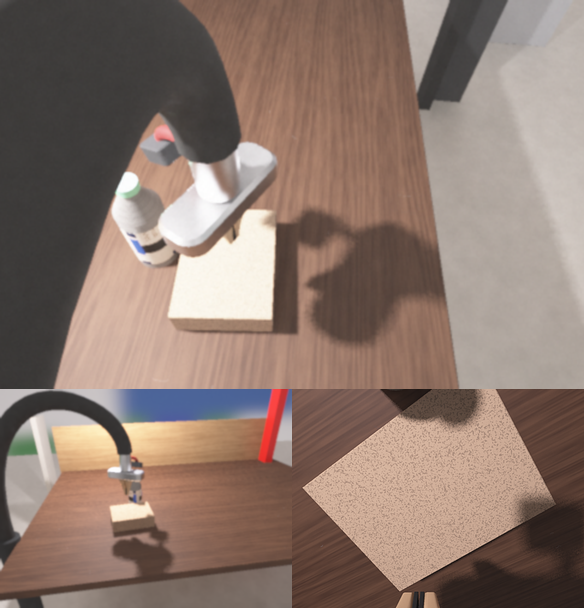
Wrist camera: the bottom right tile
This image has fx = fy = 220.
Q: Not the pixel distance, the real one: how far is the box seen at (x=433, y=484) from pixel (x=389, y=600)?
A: Around 0.197 m.
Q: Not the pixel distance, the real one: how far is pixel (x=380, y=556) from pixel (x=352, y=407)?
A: Around 0.147 m.
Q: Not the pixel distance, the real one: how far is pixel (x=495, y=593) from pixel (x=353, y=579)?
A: Around 0.189 m.
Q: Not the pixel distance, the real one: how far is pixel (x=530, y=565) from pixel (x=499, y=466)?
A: Around 0.163 m.
